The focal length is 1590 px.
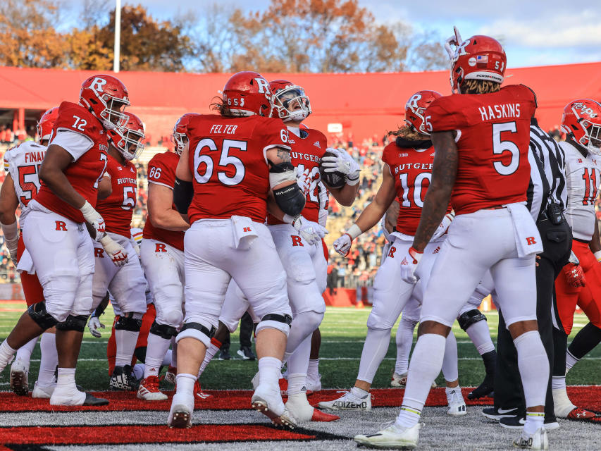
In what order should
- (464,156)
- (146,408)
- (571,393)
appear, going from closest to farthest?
(464,156)
(146,408)
(571,393)

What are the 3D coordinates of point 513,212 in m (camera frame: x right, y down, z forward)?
(1.04, -0.06, 7.75)

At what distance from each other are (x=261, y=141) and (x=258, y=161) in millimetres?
112

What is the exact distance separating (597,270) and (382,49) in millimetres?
64831

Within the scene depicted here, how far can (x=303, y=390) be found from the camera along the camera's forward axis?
366 inches

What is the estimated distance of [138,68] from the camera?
246 feet

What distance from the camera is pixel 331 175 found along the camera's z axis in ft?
34.0

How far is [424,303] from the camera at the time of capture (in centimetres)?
789

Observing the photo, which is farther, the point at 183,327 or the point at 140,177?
the point at 140,177

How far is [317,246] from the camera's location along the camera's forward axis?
35.1 feet

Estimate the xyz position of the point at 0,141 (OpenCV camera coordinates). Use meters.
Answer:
(-10.06, -2.80, 53.40)

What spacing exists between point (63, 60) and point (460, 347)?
5313 centimetres

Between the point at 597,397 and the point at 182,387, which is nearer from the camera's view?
the point at 182,387

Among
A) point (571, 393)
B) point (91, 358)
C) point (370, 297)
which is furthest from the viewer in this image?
point (370, 297)

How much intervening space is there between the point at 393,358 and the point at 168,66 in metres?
59.2

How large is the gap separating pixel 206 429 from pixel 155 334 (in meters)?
2.91

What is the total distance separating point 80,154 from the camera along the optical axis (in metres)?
10.2

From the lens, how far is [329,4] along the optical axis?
245 ft

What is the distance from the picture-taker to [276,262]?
8.63 metres

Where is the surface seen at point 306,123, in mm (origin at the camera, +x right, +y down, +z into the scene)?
(212, -3821, 59750)

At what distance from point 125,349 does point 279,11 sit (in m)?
64.7

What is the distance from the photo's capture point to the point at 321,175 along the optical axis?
34.7ft

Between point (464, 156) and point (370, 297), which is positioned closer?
point (464, 156)
